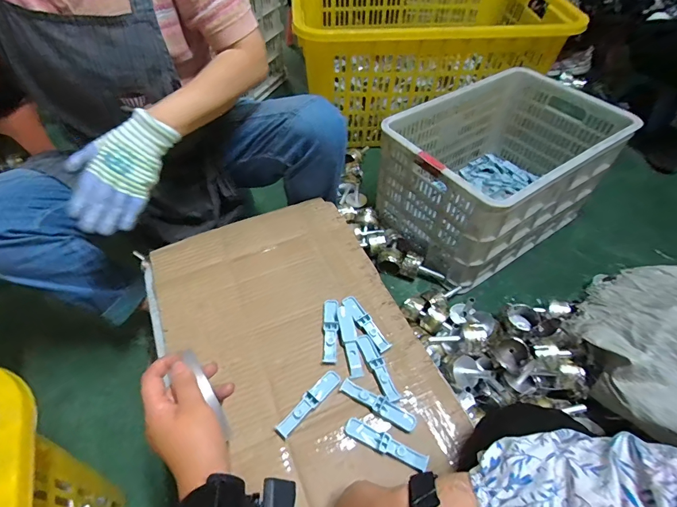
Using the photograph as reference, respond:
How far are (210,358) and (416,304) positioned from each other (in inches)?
19.70

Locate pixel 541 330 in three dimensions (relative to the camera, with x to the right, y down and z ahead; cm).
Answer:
(43.1, 16.5, 82.2)

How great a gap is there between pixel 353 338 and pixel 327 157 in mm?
304

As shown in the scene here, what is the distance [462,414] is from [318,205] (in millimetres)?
423

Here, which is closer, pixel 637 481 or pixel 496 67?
pixel 637 481

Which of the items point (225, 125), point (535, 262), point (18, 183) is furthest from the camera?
point (535, 262)

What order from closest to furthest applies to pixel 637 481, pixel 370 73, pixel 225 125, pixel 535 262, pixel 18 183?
pixel 637 481, pixel 18 183, pixel 225 125, pixel 535 262, pixel 370 73

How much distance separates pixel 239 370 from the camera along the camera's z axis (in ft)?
1.667

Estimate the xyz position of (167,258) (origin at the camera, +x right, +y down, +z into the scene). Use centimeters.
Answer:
(-28.8, 0.8, 63.0)

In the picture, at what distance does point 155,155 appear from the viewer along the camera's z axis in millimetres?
554

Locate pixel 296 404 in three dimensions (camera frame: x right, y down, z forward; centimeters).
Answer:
(-5.5, 19.2, 48.0)

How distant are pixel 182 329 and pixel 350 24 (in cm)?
146.4

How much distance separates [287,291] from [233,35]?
0.406 meters

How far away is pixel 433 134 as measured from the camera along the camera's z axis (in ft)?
3.363

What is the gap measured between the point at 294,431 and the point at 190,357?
159mm

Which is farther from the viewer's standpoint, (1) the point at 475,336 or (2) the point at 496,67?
(2) the point at 496,67

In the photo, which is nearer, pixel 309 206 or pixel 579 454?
pixel 579 454

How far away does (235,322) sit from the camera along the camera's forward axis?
56.2 centimetres

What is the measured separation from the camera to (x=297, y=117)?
1.997 feet

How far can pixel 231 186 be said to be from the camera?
2.642 feet

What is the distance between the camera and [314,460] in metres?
0.439

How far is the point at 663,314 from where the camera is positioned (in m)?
0.642

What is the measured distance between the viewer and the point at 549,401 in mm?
725
